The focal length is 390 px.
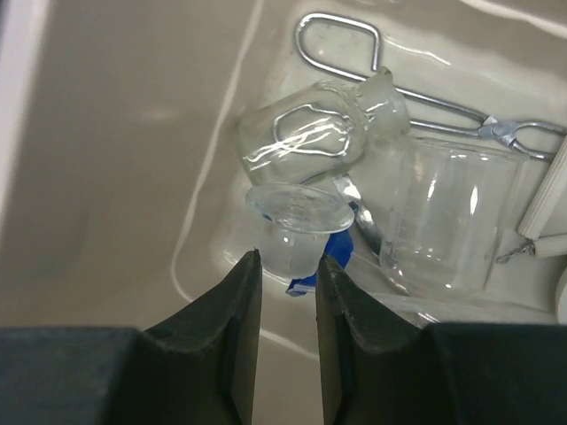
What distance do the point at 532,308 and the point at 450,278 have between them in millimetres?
48

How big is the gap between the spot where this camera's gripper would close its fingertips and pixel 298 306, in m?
0.095

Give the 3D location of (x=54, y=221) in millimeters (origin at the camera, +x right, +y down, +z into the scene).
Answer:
(-68, 3, 116)

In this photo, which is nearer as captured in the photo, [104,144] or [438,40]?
[104,144]

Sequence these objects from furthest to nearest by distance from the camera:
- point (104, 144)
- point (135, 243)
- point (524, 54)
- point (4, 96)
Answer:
point (524, 54)
point (135, 243)
point (104, 144)
point (4, 96)

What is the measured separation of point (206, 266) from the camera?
24.1 centimetres

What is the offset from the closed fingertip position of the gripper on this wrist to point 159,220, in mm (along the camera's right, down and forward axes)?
(-57, -15, 25)

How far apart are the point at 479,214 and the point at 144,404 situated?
0.209m

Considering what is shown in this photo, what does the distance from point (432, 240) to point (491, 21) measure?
0.119 m

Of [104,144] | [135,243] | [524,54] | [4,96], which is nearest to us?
[4,96]

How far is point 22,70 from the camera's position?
91 millimetres

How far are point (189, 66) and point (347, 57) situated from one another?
0.328 feet

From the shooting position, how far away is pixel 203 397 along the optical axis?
0.056m

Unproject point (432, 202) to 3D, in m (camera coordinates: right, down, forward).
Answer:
(0.084, -0.006, 0.213)

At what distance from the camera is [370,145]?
211mm

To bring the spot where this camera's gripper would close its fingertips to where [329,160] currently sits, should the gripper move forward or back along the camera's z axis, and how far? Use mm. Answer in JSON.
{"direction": "forward", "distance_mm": 47}

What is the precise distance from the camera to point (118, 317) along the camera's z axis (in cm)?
16.5

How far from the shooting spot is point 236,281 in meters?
0.109

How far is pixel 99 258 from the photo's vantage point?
0.143 metres

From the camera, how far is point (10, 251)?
10.5 cm

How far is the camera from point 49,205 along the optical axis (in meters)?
0.111

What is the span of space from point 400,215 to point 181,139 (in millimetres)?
127

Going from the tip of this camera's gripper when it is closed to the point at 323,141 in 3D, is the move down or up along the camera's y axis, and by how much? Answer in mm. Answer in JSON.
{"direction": "up", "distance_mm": 54}

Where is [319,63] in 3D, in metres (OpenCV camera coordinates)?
(0.020, -0.083, 0.213)

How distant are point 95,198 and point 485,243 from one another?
0.194 m

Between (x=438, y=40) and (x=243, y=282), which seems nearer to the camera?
(x=243, y=282)

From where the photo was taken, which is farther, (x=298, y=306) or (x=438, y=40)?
(x=298, y=306)
